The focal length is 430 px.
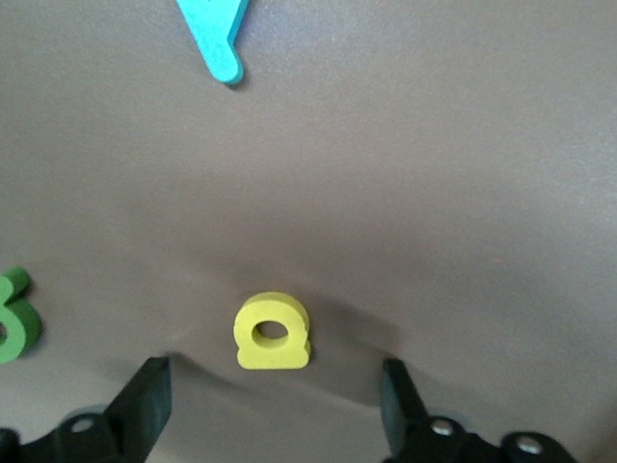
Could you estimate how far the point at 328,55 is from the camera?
12.7cm

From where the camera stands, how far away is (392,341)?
0.488ft

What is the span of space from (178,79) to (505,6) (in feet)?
0.323

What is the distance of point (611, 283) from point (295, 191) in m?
0.106

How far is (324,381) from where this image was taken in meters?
0.154

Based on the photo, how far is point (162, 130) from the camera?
13.6cm

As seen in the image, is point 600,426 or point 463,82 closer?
point 463,82

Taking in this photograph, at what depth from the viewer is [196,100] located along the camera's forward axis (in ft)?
0.436

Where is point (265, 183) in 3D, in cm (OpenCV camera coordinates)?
(-1.4, -1.5, 13.8)

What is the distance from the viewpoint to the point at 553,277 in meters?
0.139

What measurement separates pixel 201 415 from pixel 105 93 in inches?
4.63

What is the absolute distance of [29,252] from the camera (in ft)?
0.493

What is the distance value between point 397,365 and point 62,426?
0.099 meters

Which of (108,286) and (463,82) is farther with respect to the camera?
(108,286)

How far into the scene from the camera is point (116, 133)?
13.7 centimetres

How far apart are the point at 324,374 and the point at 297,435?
0.028 m

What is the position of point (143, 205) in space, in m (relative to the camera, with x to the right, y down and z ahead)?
(-0.055, -0.009, 0.143)

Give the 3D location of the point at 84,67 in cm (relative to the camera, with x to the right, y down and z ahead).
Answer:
(-7.0, -5.1, 13.3)

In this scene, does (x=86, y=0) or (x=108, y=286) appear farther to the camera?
(x=108, y=286)

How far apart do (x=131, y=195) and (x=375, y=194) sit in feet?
0.261

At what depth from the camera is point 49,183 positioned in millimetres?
143
